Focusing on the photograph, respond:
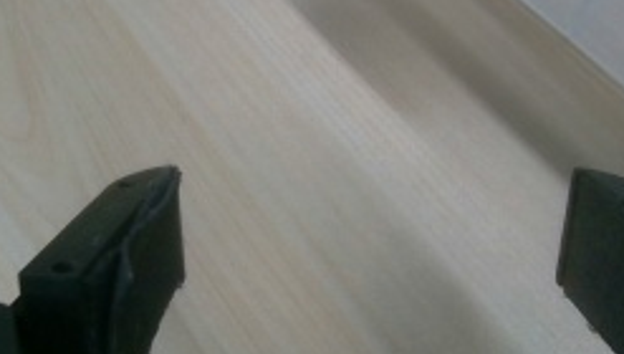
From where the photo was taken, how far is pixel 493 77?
16.6 cm

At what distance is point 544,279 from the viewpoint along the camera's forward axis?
0.483 feet

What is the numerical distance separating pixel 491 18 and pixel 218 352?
130 mm

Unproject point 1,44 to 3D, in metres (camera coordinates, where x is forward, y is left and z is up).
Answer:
(0.187, 0.107, 0.046)

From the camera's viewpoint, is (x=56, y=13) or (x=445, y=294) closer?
(x=445, y=294)

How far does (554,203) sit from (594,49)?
52mm

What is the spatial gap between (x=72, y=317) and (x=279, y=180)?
10.0 cm

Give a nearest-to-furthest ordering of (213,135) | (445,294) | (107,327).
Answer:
(107,327) → (445,294) → (213,135)

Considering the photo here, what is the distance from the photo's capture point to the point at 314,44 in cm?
17.6

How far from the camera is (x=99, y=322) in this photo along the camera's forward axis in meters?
0.069

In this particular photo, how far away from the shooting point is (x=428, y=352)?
144 millimetres

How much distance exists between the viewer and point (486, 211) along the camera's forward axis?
15.4 centimetres

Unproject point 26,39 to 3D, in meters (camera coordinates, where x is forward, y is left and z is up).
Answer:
(0.187, 0.098, 0.047)

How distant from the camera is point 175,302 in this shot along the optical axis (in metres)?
0.154

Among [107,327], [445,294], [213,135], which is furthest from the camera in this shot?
[213,135]

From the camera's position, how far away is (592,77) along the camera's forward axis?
0.535 feet

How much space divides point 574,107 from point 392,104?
0.054 metres

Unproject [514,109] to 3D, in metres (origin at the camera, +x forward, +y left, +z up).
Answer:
(0.162, -0.060, 0.020)

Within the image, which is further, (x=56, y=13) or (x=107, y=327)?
(x=56, y=13)

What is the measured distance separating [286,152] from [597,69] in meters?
0.097

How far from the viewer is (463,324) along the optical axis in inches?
5.74
